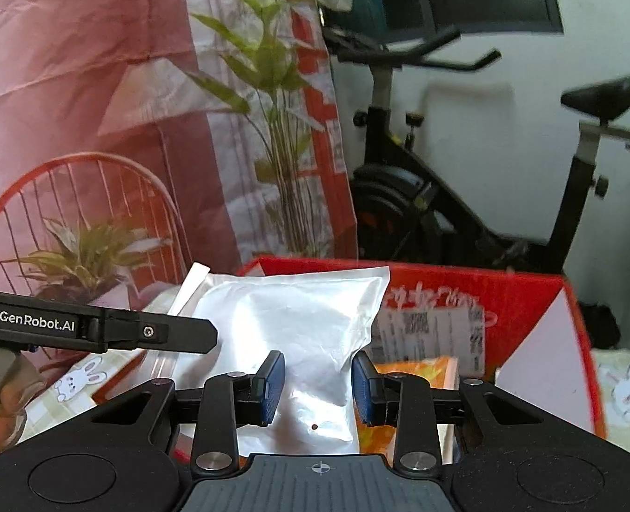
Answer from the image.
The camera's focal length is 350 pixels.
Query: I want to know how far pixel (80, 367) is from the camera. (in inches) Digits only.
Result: 16.6
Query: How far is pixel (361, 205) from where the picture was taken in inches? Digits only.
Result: 42.3
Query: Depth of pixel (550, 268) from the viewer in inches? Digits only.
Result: 29.4
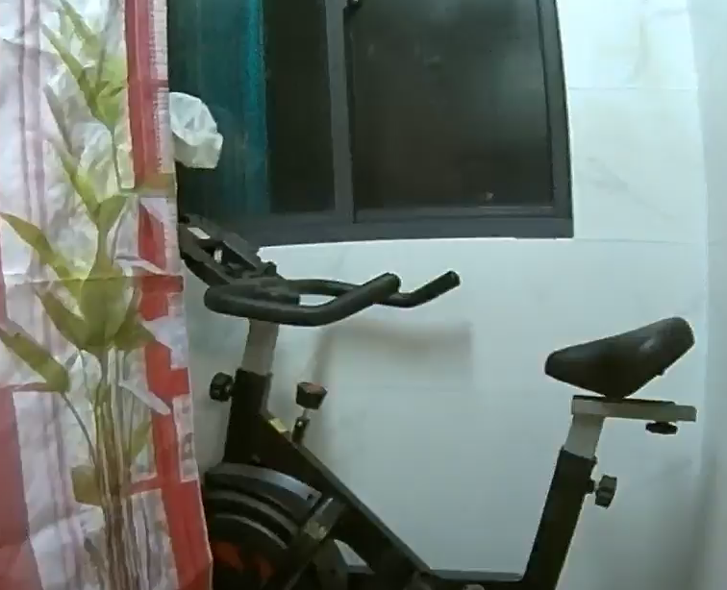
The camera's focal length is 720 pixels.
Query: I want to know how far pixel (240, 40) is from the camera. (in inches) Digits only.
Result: 69.3
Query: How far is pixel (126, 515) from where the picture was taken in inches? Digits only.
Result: 39.3
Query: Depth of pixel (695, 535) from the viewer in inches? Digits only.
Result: 48.6
